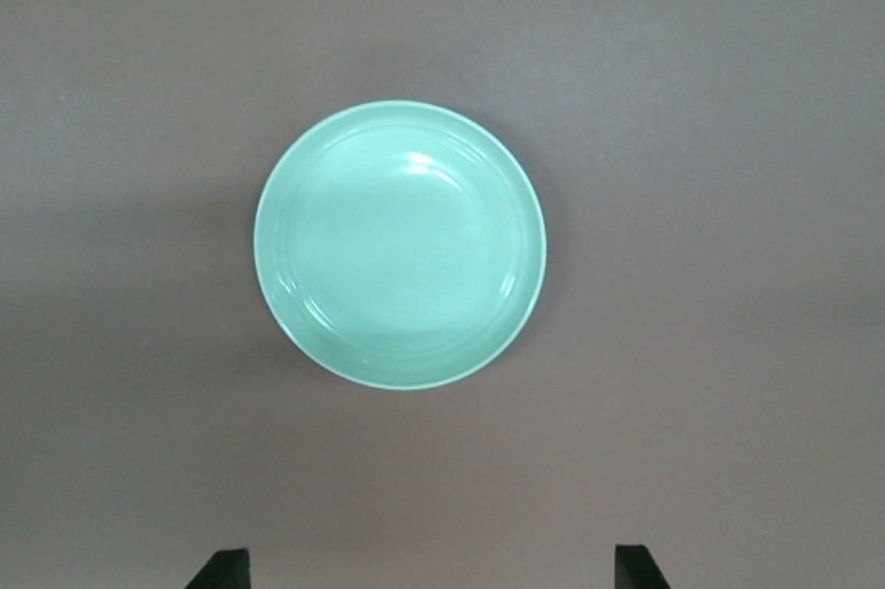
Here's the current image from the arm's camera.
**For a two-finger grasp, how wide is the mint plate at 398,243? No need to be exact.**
~195 millimetres

